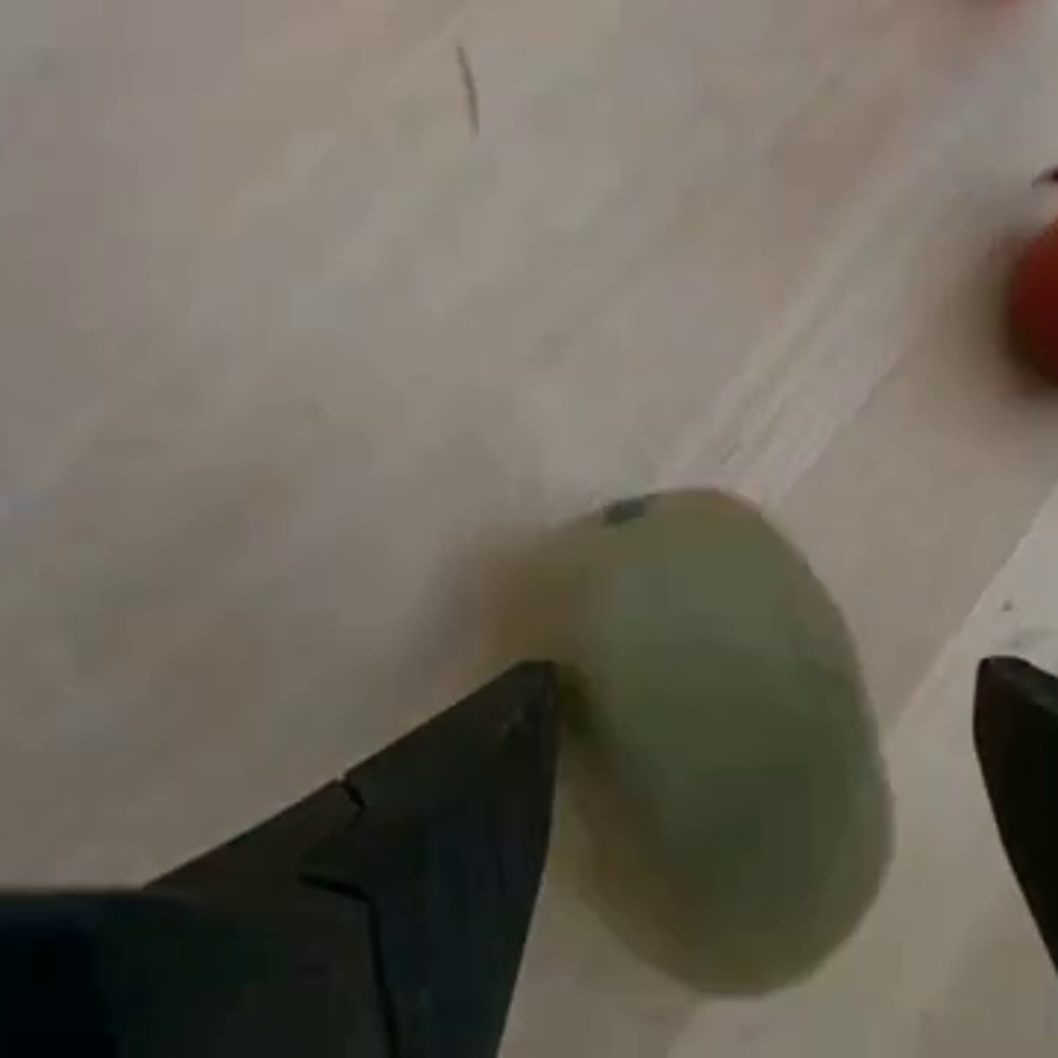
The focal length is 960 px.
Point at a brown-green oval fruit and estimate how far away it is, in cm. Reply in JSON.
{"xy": [736, 797], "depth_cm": 11.8}
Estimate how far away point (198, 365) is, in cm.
12.7
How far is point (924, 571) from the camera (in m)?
0.186
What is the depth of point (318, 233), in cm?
13.4
